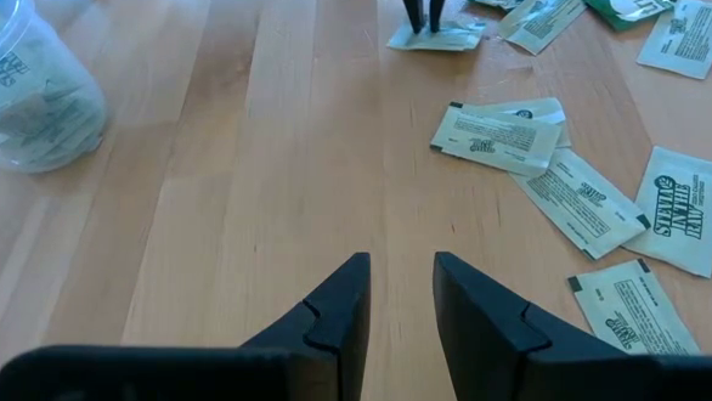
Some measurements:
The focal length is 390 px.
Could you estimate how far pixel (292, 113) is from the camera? 0.256 metres
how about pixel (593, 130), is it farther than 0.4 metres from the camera no
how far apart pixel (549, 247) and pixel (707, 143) 0.101 metres
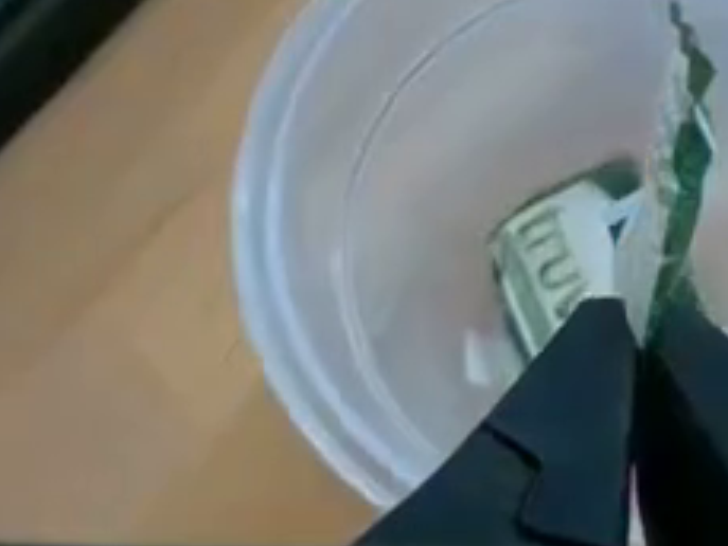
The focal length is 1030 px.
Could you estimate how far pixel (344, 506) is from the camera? 0.221 metres
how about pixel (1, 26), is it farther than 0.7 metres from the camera no
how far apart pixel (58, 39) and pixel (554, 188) 0.136 metres
